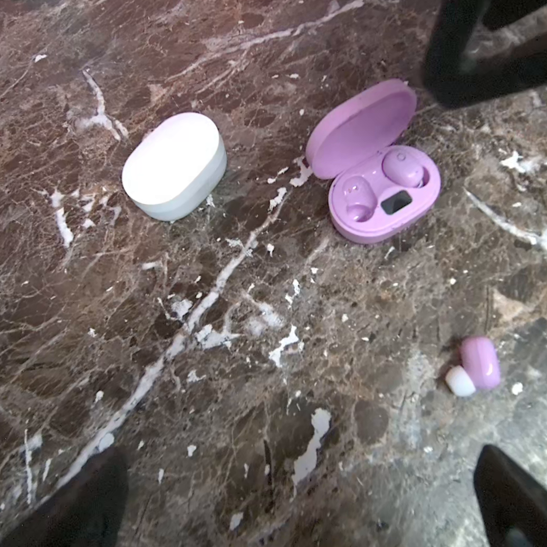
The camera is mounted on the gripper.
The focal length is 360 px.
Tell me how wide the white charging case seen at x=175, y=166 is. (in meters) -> 0.058
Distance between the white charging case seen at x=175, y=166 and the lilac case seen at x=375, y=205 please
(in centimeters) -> 10.6
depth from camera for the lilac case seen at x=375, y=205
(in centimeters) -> 18.0
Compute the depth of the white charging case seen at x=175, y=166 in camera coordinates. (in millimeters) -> 189
